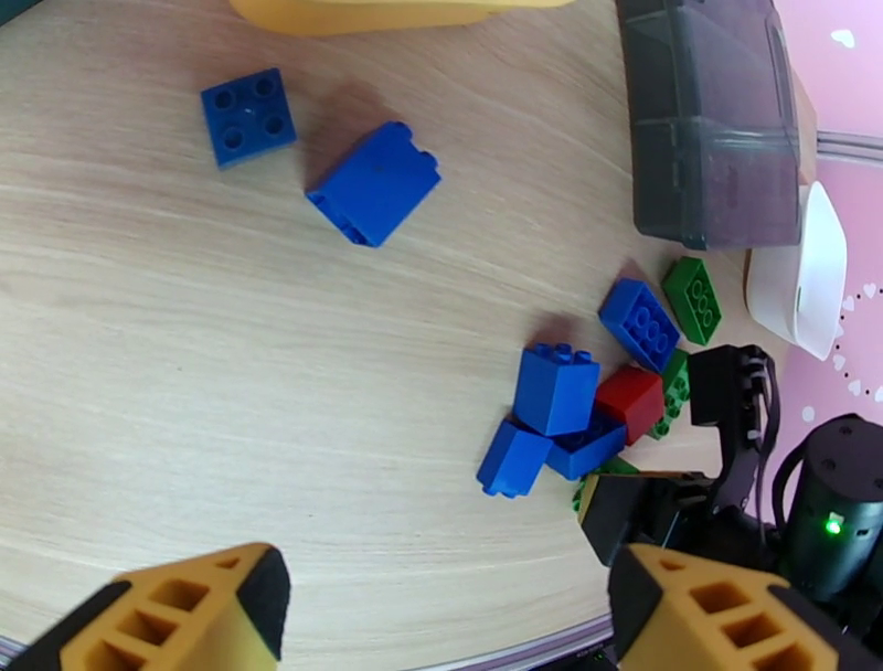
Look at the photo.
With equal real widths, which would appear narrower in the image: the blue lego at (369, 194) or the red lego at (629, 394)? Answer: the red lego
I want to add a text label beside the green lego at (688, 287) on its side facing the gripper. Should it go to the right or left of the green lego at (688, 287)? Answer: left
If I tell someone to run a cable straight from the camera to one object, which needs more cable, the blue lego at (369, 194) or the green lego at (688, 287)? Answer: the green lego
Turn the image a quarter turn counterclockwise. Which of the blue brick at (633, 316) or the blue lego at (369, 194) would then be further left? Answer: the blue lego
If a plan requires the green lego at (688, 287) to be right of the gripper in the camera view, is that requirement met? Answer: yes
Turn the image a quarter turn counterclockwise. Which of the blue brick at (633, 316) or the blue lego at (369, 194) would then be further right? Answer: the blue brick
